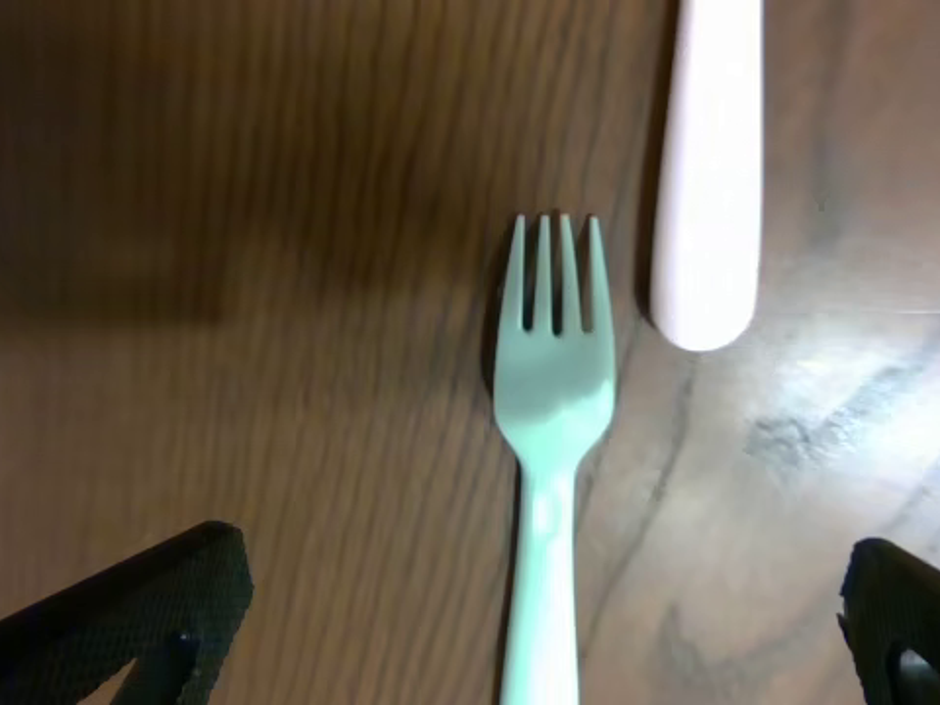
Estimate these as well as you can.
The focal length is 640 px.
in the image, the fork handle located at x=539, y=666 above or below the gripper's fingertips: below
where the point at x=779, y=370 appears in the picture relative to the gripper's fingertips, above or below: above
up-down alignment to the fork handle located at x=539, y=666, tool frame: 7.3 centimeters down
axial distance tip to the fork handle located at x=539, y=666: 4.4 centimeters
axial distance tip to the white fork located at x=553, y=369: 4.7 centimeters
